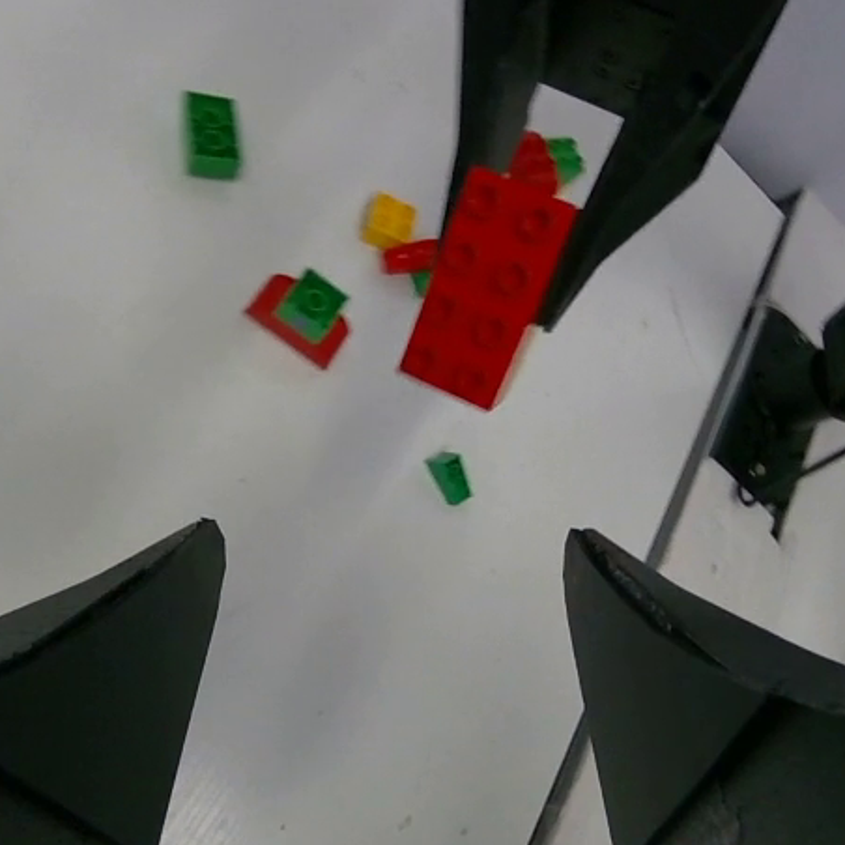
Would the green brick at (212,131) have a smaller row number than the red lego at (320,354) in an image array where row 0 is the top? -> Yes
Scanning upward from the bottom edge of the image, which of the green brick at (212,131) or the red lego at (320,354) do you hit last? -> The green brick
